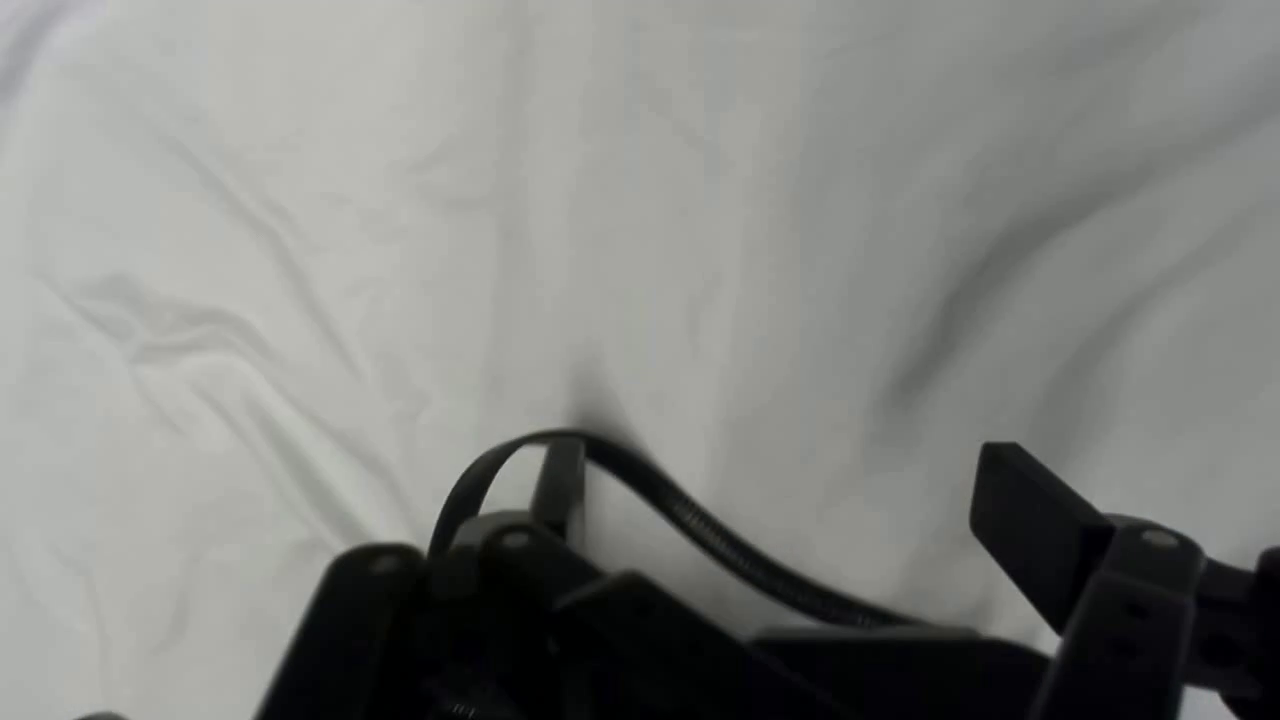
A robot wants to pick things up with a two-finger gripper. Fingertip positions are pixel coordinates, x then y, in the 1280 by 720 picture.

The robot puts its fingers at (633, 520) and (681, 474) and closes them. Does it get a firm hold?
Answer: No

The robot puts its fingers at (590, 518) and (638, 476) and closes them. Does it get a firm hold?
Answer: No

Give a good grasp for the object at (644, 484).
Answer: [[589, 478], [657, 433]]

